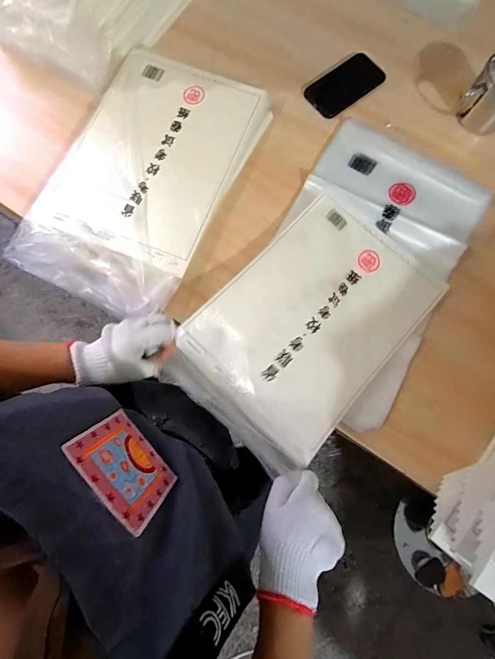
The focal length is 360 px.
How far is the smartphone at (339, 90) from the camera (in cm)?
66.7
